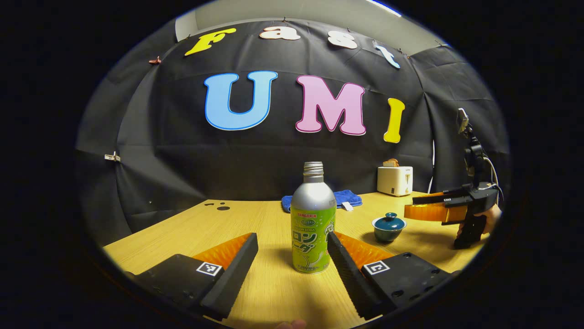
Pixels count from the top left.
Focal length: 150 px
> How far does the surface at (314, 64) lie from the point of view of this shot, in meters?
0.513 meters
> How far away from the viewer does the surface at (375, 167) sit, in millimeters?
693 millimeters
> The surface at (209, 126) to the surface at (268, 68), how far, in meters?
0.367 meters
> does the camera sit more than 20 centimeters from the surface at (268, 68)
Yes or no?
Yes
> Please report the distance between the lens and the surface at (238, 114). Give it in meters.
0.481 meters
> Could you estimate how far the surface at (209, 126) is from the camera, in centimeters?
47.8 centimeters
